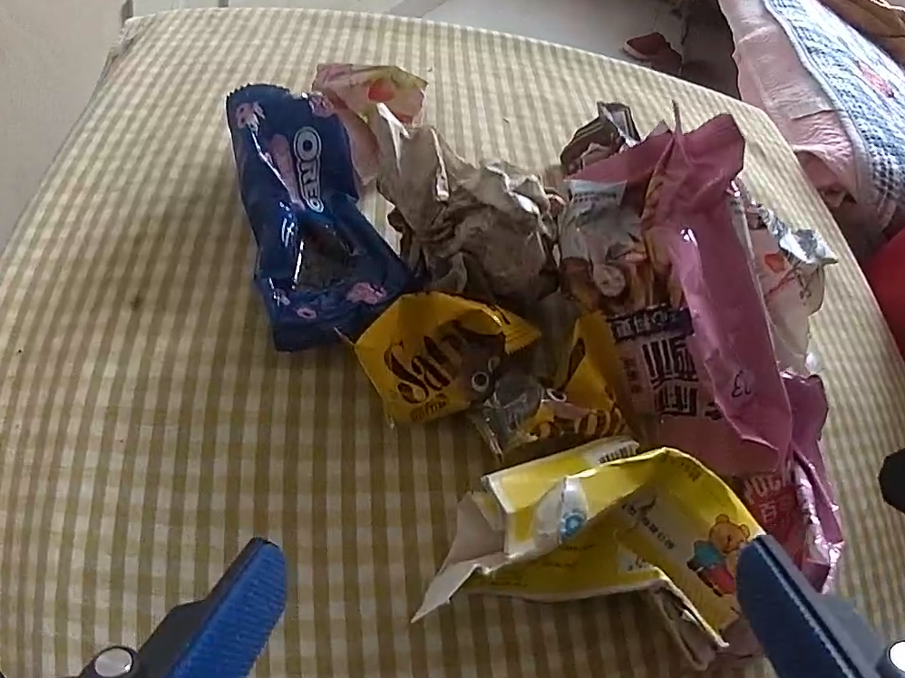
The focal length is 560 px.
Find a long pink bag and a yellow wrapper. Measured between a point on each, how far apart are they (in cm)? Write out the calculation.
Long pink bag: pixel (699, 325), depth ≈ 18.9 cm
Yellow wrapper: pixel (436, 362), depth ≈ 20.0 cm
Difference in the image plane ≈ 9.4 cm
Depth difference = 20.0 - 18.9 = 1.1 cm
Distance = √(difference in the image plane² + depth difference²) = √(9.4² + 1.1²) = 9.5 cm
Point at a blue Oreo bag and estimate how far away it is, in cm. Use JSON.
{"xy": [300, 226], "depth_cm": 21.4}
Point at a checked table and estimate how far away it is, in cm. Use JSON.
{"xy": [92, 398], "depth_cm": 16.5}
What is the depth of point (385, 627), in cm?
16.4
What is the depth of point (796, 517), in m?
0.198
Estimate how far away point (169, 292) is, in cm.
19.6
